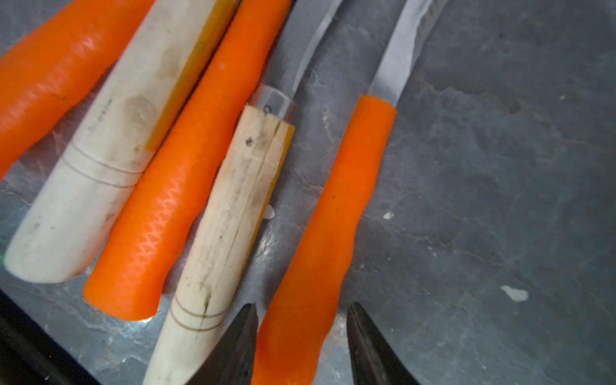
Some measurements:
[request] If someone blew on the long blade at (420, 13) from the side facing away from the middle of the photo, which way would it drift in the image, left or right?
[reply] left
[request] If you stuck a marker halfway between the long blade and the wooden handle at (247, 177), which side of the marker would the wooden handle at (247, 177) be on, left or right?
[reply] left
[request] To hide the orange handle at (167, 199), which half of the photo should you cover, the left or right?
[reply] left
